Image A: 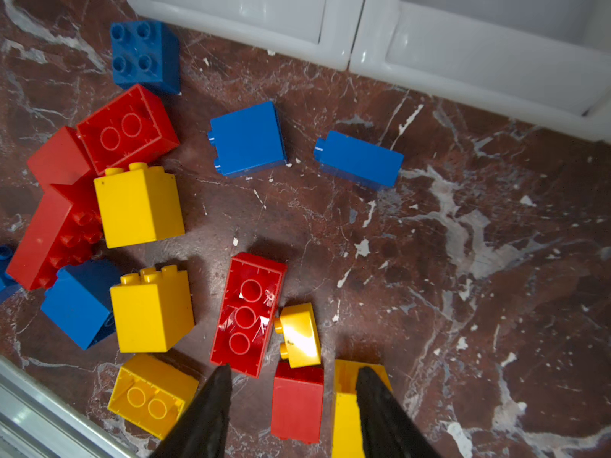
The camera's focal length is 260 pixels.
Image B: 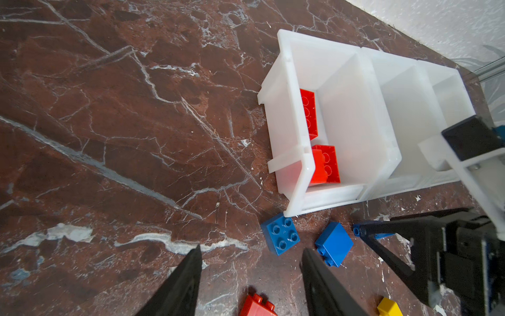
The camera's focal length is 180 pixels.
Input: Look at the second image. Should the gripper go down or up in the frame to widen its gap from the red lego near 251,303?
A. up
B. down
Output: A
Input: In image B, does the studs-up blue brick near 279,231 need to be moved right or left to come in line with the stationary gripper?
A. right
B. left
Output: B
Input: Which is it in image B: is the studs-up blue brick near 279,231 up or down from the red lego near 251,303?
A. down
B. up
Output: B
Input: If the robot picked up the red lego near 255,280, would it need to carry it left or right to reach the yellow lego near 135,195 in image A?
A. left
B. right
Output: A
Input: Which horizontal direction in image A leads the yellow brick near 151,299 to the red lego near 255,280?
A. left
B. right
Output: B
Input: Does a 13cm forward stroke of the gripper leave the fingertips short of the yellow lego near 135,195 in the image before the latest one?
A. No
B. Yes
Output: A
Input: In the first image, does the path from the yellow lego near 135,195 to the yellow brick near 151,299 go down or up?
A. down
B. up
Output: A
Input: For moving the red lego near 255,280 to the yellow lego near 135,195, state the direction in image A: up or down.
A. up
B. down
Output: A
